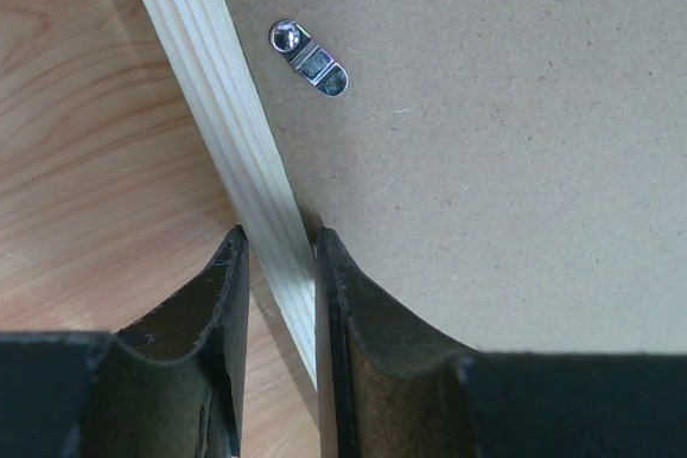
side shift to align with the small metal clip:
right: 0.5 centimeters
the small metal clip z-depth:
12.7 centimeters
